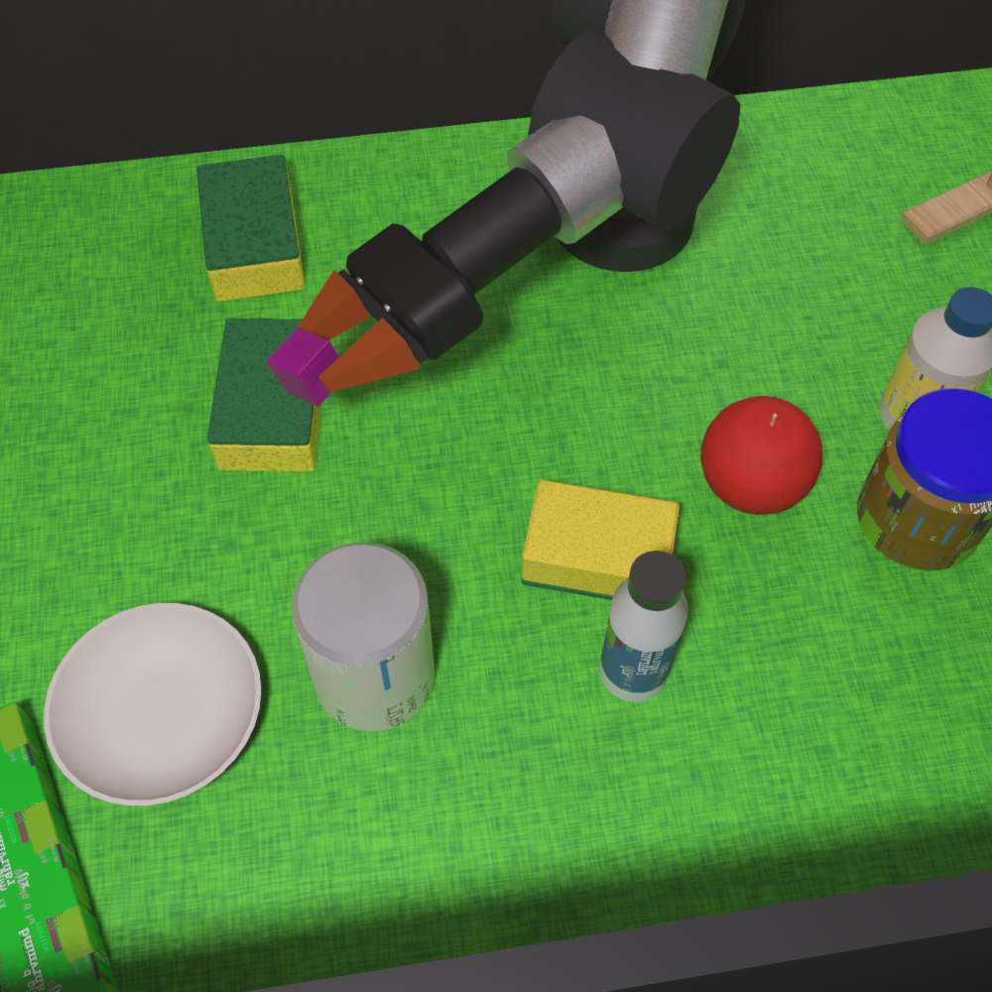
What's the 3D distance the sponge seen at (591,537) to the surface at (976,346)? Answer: About 27 cm.
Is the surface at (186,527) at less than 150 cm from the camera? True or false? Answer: true
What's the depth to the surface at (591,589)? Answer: Depth: 79 cm.
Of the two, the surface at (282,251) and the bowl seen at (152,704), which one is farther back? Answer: The surface at (282,251), it's more distant.
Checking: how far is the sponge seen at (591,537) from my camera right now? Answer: Looks like 78 cm.
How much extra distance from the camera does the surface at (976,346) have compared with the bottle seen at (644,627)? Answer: 10 cm behind.
